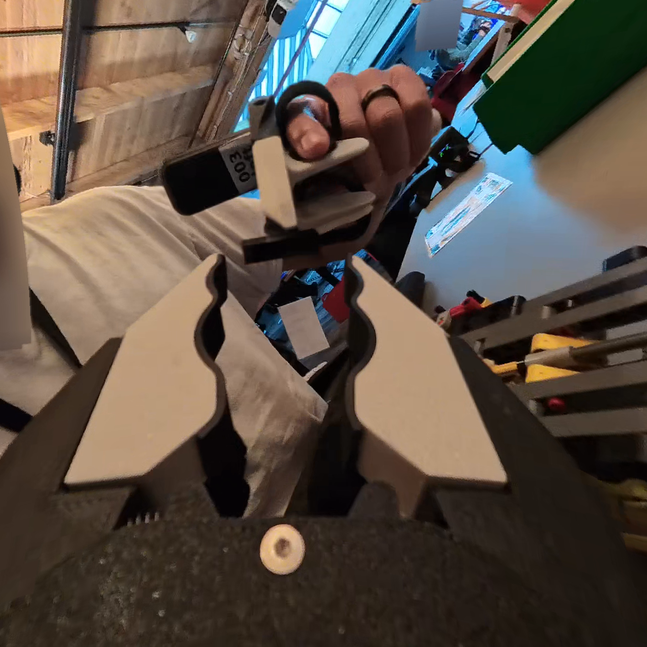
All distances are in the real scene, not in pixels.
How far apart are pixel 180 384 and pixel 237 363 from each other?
0.32 m

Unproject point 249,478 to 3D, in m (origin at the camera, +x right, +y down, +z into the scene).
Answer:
(-0.072, 0.143, 0.352)

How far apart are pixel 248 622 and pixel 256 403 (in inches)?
13.64

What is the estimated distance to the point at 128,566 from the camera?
48 mm

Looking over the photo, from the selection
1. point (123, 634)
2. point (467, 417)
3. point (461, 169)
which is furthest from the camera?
point (461, 169)

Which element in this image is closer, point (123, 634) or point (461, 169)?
point (123, 634)

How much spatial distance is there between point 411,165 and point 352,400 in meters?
0.21

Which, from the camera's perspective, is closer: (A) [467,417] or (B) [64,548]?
(B) [64,548]

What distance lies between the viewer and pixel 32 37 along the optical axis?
8.309 ft

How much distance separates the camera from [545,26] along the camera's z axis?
1.718 ft

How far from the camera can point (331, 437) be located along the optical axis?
1.148 ft

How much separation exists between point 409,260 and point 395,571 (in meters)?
0.60

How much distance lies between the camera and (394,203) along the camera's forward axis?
100.4cm

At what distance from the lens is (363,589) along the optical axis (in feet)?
0.16

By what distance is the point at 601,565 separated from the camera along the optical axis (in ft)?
0.19

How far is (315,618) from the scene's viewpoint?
0.05 m

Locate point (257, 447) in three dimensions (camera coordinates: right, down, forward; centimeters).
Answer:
(-6.7, 11.9, 36.7)

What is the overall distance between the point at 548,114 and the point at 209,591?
554 mm

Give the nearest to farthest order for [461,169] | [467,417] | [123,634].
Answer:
[123,634] → [467,417] → [461,169]

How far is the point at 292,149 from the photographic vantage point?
0.612ft

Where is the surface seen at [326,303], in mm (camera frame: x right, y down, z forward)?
(11, -230, 3729)

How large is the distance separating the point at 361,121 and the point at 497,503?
0.20 meters
